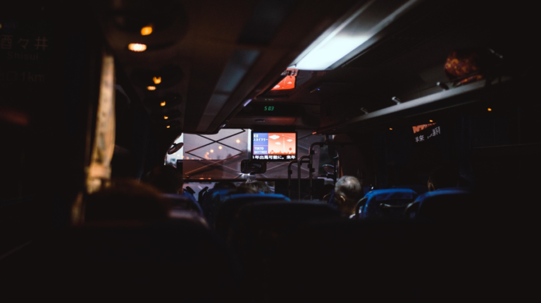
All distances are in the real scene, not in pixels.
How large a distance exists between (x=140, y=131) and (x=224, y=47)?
3.86m

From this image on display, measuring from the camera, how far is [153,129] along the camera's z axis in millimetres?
8359

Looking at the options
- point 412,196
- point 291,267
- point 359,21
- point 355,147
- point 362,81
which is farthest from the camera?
point 355,147

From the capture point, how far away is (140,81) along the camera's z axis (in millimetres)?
4059

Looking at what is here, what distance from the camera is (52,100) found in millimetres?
2535

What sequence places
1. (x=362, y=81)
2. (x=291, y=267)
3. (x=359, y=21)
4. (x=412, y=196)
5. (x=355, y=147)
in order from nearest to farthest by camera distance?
1. (x=291, y=267)
2. (x=359, y=21)
3. (x=412, y=196)
4. (x=362, y=81)
5. (x=355, y=147)

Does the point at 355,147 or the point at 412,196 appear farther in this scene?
the point at 355,147

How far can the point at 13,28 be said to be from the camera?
3.21m

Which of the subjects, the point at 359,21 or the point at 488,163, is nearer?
the point at 359,21

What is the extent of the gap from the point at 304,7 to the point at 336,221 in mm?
1430

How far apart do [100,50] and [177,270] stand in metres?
2.41

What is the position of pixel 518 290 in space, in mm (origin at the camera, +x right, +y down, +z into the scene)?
(1529, 860, 2154)

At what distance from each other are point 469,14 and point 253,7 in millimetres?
2151

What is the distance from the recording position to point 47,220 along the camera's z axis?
2406mm

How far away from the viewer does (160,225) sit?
1086 millimetres

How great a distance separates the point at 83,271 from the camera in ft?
3.45

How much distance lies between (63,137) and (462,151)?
16.3ft

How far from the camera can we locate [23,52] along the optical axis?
3145 millimetres

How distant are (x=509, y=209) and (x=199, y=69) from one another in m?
3.06

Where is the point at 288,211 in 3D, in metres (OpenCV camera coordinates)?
(0.09, 0.32, 1.86)

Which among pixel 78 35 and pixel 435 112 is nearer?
pixel 78 35

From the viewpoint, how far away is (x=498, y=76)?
3.01m

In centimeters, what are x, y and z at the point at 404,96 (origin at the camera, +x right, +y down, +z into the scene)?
(255, -104, 664)
